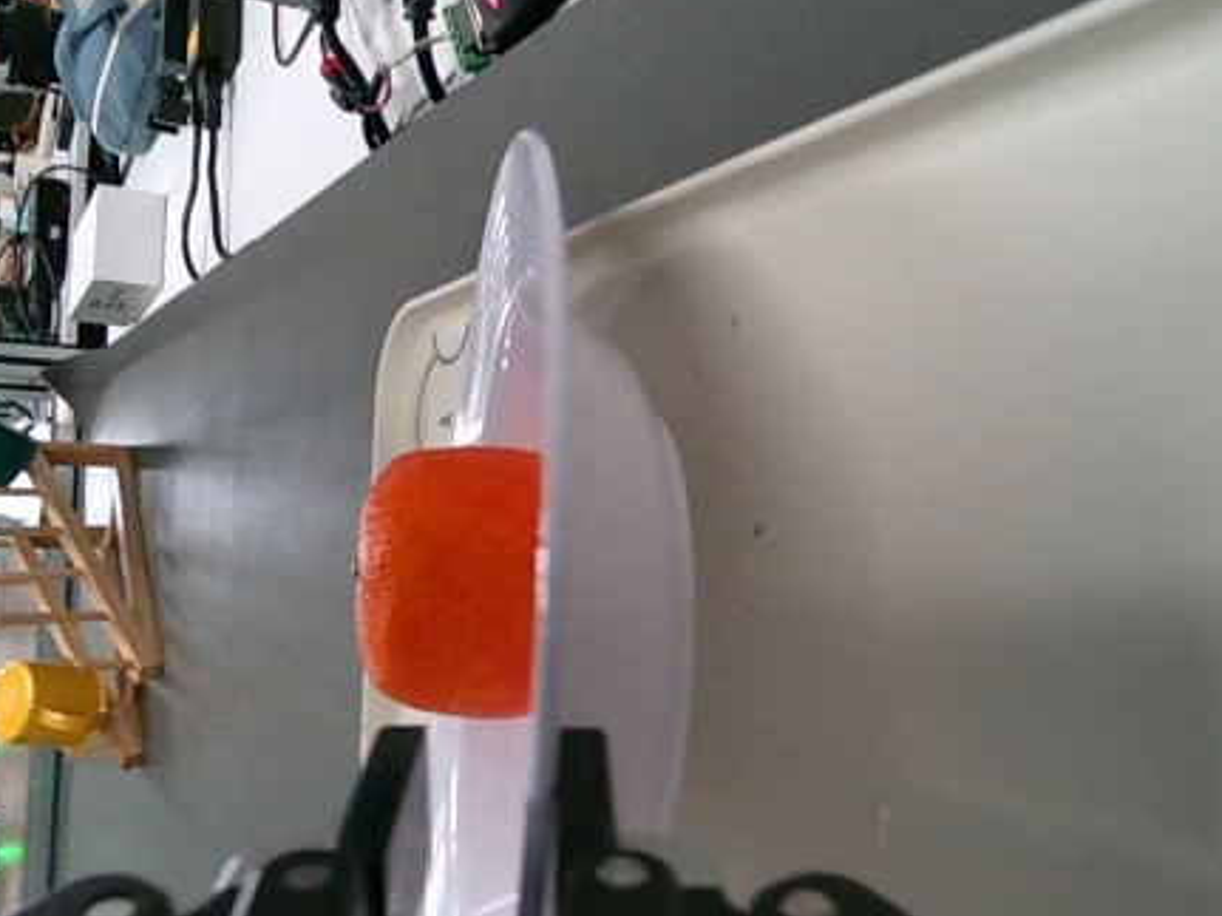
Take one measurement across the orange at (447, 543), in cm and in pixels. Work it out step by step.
Real size ≈ 5.8 cm
Edge pixels: (441, 712), (451, 448)
Apparent size = √((451 − 441)² + (712 − 448)²) = 264 px
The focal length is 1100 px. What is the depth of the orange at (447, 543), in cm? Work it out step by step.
Distance from the camera = focal length × real size ÷ apparent size = 1100 × 5.8 ÷ 264 = 24.2 cm
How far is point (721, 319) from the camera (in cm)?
25.7
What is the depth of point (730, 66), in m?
0.268
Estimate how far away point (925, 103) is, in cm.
20.4
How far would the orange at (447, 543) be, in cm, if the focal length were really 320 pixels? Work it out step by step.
Distance from the camera = focal length × real size ÷ apparent size = 320 × 5.8 ÷ 264 = 7.0 cm
